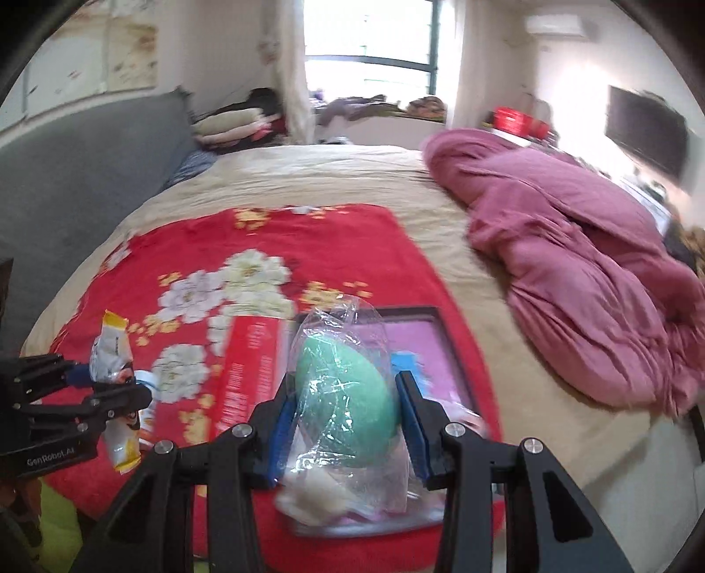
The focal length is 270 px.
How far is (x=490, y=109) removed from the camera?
2.169 meters

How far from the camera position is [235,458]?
0.063 meters

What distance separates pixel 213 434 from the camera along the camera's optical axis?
211 mm

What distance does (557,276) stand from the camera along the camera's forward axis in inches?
14.29

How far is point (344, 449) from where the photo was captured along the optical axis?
8.5 cm

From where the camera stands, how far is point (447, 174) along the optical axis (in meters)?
0.871

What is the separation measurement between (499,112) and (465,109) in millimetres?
392

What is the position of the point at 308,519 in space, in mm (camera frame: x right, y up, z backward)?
(-38, -194, -191)

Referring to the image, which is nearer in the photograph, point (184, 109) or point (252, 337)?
point (252, 337)

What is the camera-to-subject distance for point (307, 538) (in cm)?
20.4

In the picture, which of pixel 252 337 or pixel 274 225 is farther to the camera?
pixel 274 225

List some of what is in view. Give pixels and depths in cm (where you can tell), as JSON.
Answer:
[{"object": "grey headboard", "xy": [88, 146]}, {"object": "crumpled pink quilt", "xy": [573, 265], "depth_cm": 35.4}, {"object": "red box", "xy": [247, 375], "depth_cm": 26.5}, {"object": "clear plastic bag", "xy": [348, 397]}]

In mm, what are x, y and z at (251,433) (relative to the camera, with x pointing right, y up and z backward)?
(-31, -39, -74)

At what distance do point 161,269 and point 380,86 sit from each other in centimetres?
350.9

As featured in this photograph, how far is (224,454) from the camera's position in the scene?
64mm

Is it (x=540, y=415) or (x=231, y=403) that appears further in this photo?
(x=540, y=415)

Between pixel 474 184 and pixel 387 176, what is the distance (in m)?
0.416

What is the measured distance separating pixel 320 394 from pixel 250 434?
28mm
